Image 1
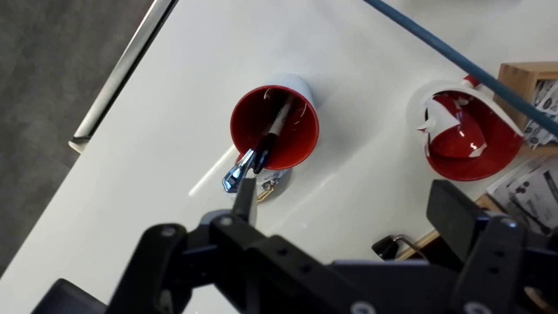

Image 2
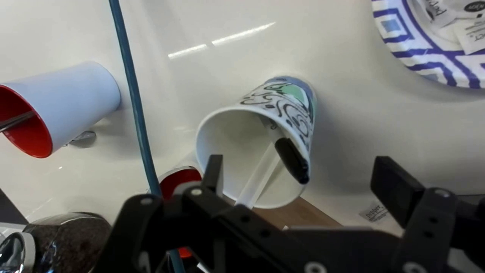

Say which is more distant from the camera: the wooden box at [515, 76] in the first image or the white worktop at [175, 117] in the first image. The white worktop
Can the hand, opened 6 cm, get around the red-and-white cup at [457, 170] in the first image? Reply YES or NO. NO
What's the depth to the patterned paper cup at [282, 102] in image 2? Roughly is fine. 20 cm
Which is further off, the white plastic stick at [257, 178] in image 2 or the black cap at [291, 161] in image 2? The white plastic stick
